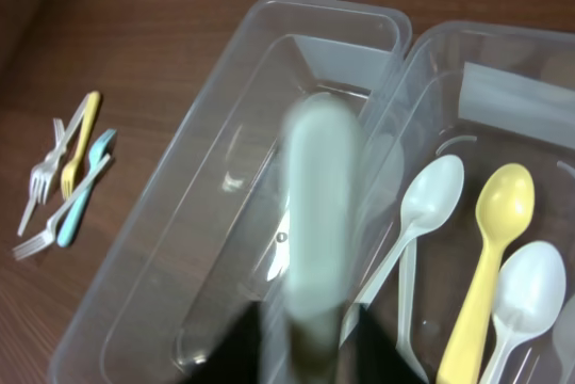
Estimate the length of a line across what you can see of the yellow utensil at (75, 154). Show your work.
True size ≈ 15.6 cm
Endpoints: (63, 197), (94, 90)
Apparent size = √((94 - 63)² + (197 - 90)²) = 111 px
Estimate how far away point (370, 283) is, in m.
0.261
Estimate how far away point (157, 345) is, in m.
0.303
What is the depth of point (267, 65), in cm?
28.9
